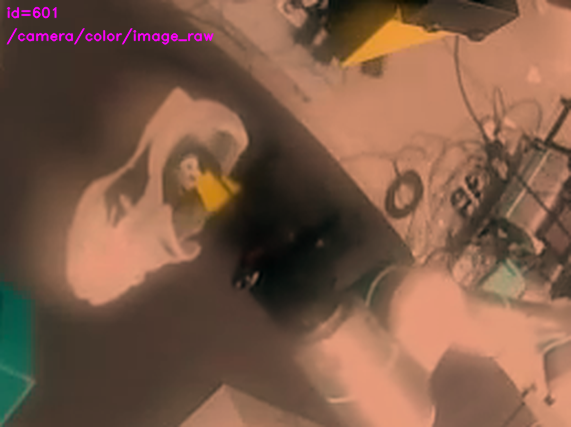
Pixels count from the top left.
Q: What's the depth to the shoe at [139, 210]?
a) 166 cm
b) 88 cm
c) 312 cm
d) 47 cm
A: d)
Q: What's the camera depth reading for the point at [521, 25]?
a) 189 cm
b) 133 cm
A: a)
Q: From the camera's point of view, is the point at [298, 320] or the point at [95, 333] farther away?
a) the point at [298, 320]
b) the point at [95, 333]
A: b)
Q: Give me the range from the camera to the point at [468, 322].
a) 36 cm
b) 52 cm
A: b)
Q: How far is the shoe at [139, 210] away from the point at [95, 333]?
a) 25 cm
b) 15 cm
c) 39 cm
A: a)
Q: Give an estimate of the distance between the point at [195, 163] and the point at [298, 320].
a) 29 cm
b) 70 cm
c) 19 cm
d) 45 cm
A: c)
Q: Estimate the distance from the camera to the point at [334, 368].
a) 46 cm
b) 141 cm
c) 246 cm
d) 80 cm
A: a)
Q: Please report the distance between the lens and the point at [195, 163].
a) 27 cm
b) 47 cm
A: b)
